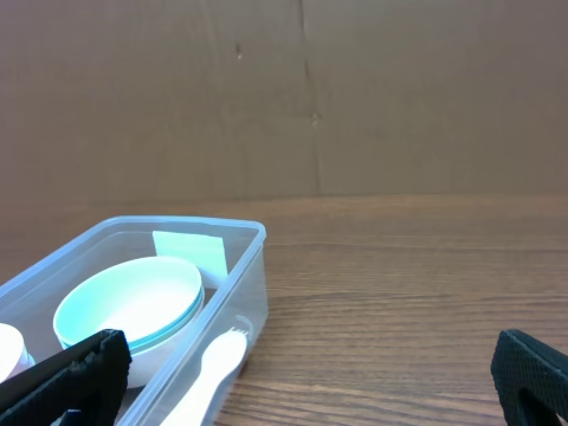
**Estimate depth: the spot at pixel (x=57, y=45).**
61.6cm

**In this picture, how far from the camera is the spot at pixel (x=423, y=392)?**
28.6cm

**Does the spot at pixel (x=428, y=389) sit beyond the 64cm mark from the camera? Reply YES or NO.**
NO

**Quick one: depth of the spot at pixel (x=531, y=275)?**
38.8cm

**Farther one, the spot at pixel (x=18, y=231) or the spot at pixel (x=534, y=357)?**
The spot at pixel (x=18, y=231)

